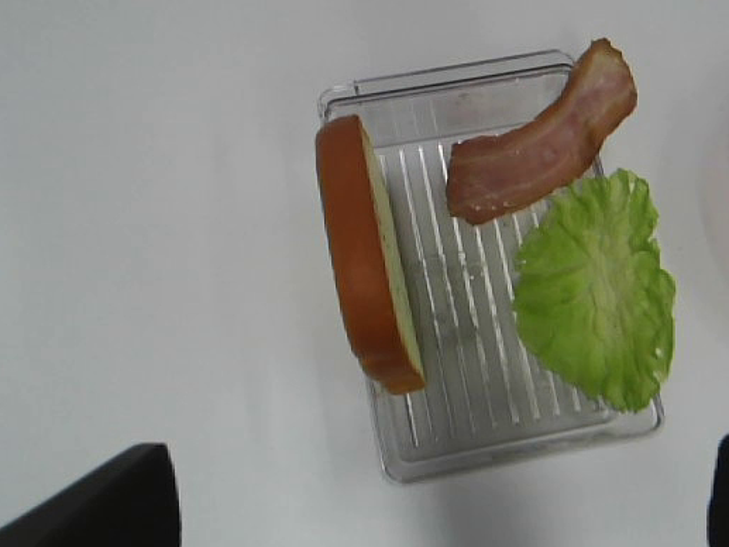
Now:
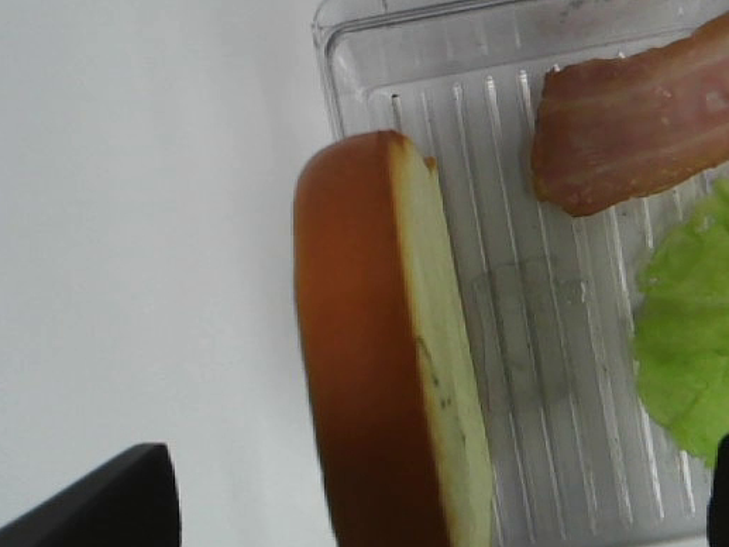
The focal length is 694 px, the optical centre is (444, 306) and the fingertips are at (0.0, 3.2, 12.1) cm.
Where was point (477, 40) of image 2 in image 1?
[411, 120]
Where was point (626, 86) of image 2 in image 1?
[500, 150]
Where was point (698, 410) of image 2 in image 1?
[555, 343]
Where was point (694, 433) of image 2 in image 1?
[554, 358]
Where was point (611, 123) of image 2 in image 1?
[492, 170]
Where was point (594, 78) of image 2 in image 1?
[481, 146]
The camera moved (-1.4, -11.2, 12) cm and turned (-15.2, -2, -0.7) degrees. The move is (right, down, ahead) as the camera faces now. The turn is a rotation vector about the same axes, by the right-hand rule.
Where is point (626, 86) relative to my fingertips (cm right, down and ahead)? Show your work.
In image 1: (500, 150)
Lens distortion: small
Without the rotation = (500, 150) rotated by (15.2, 2, 0.7) degrees = (535, -61)
Shift in y = -61 - 86 = -147 px
Pixels from centre = -61 - 306 = -367 px
Depth = (focal length * move down - pixels from centre * move ahead) / shift = (694 * (-11.2) - (-367) * 12) / (-147) = (-7772.8 - (-4404)) / (-147) = -3368.8 / (-147) = 22.9 cm
Right of the camera = (x - centre x) * depth / focal length = (626 - 444) * 22.9 / 694 = 6.0 cm
Down from the camera = (y - centre y) * depth / focal length = (86 - 306) * 22.9 / 694 = -7.3 cm
Offset = (right, down, depth) - fingertips = (6.0, -7.3, 22.9) - (0.0, 3.2, 12.1) = (6.0, -10.5, 10.8) cm
Would the fingertips close on that exact spot? no
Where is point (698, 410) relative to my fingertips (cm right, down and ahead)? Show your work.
In image 1: (555, 343)
Lens distortion: small
Without the rotation = (555, 343) rotated by (15.2, 2, 0.7) degrees = (583, 158)
Shift in y = 158 - 410 = -252 px
Pixels from centre = 158 - 306 = -148 px
Depth = (focal length * move down - pixels from centre * move ahead) / shift = (694 * (-11.2) - (-148) * 12) / (-252) = (-7772.8 - (-1776)) / (-252) = -5996.8 / (-252) = 23.8 cm
Right of the camera = (x - centre x) * depth / focal length = (698 - 444) * 23.8 / 694 = 8.7 cm
Down from the camera = (y - centre y) * depth / focal length = (410 - 306) * 23.8 / 694 = 3.6 cm
Offset = (right, down, depth) - fingertips = (8.7, 3.6, 23.8) - (0.0, 3.2, 12.1) = (8.7, 0.4, 11.7) cm
Would the fingertips close on that exact spot? no
